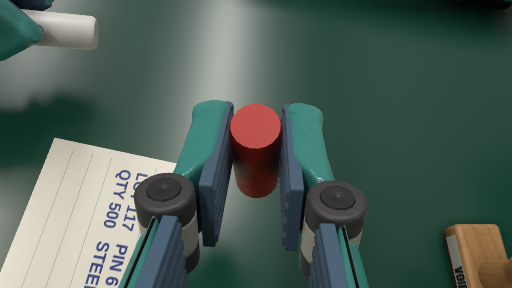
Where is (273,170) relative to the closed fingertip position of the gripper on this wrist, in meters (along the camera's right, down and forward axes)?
(0.006, 0.005, 0.010)

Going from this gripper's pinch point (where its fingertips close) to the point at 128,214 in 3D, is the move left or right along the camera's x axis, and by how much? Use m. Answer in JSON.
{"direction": "left", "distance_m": 0.069}

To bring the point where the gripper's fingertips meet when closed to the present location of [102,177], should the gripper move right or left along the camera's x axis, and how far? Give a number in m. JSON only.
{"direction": "left", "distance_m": 0.085}

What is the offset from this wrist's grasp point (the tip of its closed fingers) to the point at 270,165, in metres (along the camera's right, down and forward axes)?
(0.005, 0.003, 0.004)

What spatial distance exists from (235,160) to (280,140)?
0.019 m

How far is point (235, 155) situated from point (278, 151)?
14 mm

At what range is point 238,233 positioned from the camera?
234mm

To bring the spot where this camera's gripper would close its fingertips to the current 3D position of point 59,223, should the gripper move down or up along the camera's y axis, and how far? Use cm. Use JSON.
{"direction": "down", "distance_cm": 3.7}

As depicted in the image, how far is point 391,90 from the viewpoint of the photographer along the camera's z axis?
29.8 cm

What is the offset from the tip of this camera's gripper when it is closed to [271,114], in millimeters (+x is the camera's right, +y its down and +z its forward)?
(5, -13, -5)

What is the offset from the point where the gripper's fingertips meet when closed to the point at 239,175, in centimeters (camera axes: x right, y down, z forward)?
(-0.6, 0.7, 1.5)

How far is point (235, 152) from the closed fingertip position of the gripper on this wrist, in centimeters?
0.7

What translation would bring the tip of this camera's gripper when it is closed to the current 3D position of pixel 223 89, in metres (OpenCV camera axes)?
(-0.021, -0.039, 0.134)

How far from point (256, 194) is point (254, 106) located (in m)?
0.044

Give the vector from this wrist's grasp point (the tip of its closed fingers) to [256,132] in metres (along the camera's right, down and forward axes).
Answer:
(0.000, -0.008, -0.008)

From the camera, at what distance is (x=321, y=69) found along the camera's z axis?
0.962 feet

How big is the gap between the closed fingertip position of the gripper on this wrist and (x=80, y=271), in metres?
0.129

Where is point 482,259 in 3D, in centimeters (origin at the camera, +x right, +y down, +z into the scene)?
(12.9, 6.6, 23.9)

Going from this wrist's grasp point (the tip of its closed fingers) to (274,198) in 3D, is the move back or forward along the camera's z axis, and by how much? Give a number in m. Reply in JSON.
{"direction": "forward", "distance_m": 0.110}

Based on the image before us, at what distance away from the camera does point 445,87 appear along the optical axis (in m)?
0.309
